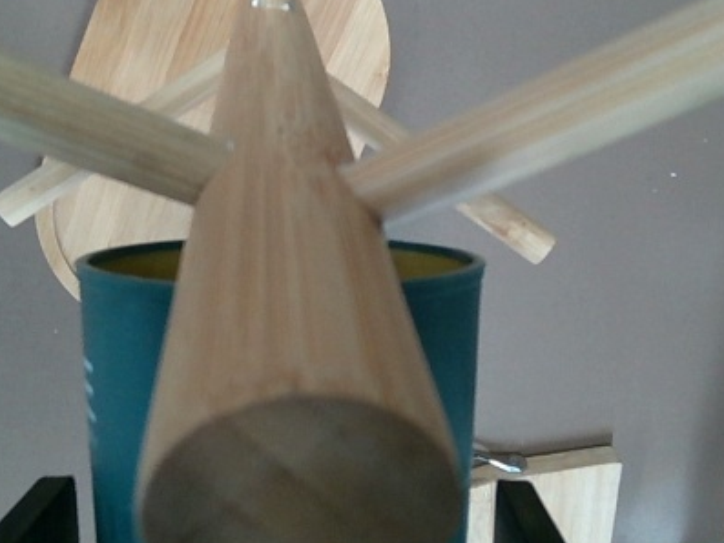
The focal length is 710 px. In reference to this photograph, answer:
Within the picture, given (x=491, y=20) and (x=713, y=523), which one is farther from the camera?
(x=713, y=523)

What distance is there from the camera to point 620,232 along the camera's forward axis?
0.388m

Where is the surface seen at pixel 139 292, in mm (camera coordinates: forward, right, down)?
(106, -34, 3)

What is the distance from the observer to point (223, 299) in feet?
0.196

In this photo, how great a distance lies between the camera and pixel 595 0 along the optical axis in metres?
0.325

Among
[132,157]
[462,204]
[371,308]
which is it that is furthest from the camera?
[462,204]

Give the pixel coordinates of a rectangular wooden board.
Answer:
(553, 509)

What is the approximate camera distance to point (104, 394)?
0.114 meters

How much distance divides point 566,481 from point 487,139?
1.389 ft

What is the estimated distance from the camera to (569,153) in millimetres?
75

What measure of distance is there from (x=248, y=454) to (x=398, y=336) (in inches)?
0.64

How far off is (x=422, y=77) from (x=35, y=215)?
19.5cm

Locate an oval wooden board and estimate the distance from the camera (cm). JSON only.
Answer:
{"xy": [179, 11], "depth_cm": 29.2}

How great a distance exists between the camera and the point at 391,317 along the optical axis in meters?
0.060

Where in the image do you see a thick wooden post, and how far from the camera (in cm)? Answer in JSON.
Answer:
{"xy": [289, 410], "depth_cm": 4.8}

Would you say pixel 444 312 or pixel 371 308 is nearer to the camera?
pixel 371 308

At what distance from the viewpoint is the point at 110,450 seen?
0.376ft

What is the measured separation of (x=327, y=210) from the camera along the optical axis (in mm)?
74

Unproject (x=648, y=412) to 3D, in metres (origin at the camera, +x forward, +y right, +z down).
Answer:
(0.457, 0.181, 0.089)

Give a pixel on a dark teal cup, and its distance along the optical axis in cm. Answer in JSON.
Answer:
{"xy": [128, 438], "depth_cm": 11.0}

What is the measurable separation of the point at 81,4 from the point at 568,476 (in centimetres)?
38.4
